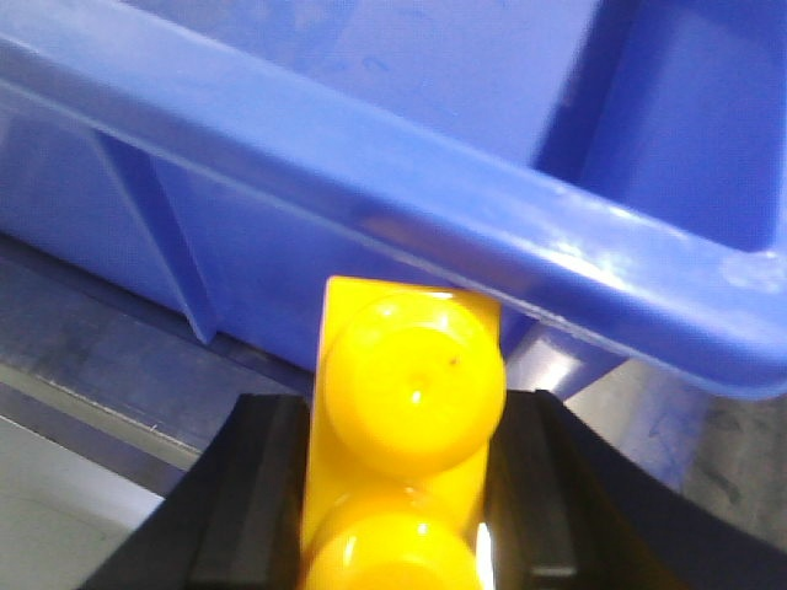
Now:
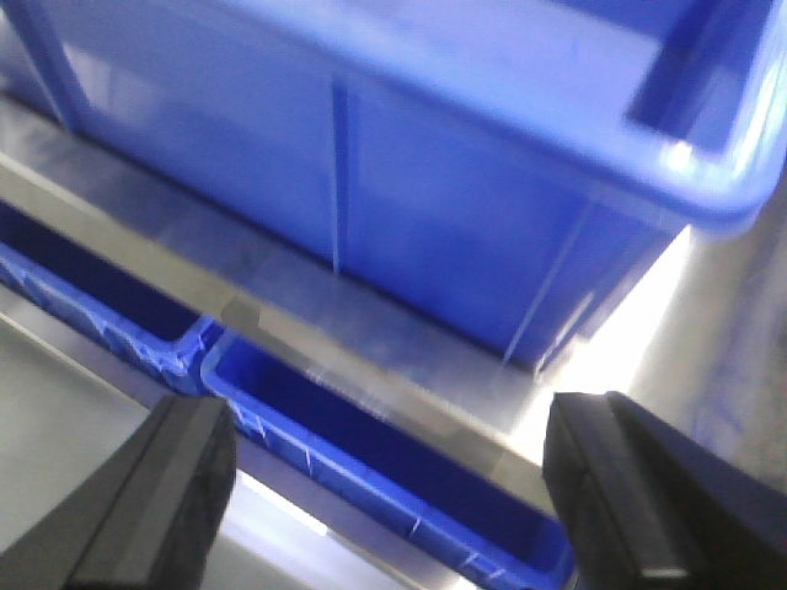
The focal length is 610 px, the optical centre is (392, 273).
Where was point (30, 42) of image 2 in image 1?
out of view
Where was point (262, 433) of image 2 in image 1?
hidden
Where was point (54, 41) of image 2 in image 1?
out of view
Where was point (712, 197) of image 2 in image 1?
[733, 344]
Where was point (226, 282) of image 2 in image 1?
[46, 379]
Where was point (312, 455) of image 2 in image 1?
hidden
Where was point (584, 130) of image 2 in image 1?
[507, 227]
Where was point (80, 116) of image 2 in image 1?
out of view
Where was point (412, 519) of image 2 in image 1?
hidden
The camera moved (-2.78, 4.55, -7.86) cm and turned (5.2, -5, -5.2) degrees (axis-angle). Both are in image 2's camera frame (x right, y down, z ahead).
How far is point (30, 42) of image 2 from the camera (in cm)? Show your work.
In image 1: out of view, so can't triangulate
Estimated depth ≈ 32.0 cm
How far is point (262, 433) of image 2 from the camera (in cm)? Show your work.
In image 1: hidden, so can't triangulate
Estimated depth ≈ 67.6 cm
